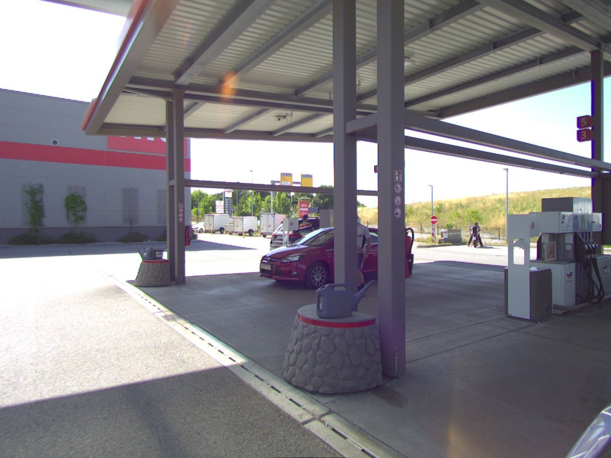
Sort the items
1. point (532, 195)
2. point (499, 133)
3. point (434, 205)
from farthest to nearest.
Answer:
point (434, 205) → point (532, 195) → point (499, 133)

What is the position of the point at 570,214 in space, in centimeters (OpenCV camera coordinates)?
(460, -25, 652)

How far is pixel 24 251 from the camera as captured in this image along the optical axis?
64.1 feet

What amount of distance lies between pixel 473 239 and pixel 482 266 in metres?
12.2

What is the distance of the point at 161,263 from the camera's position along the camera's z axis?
30.1 ft

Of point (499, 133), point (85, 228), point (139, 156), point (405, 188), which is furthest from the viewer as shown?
point (139, 156)

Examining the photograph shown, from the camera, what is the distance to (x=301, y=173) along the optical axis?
64.4 meters

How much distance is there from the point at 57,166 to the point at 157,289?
21022 millimetres

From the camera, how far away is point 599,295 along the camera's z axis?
22.8ft

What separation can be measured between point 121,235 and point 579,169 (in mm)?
26647

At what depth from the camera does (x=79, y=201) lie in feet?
83.0

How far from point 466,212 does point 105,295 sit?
54.3 m

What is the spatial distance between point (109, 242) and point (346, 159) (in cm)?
2606

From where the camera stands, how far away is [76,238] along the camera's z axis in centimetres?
2484

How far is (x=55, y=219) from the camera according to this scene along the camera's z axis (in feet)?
80.9

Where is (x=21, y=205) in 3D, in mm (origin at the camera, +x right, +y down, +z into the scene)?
(-17566, -1414, 23626)

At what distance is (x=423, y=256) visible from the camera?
18.2 meters

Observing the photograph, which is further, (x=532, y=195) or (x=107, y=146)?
(x=532, y=195)

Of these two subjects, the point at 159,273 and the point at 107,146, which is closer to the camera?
the point at 159,273

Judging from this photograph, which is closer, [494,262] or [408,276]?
[408,276]

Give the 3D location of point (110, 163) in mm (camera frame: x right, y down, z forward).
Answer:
(-13525, -4390, 26427)

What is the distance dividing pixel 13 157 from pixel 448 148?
27.0 m

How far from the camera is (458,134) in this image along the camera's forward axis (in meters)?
4.38
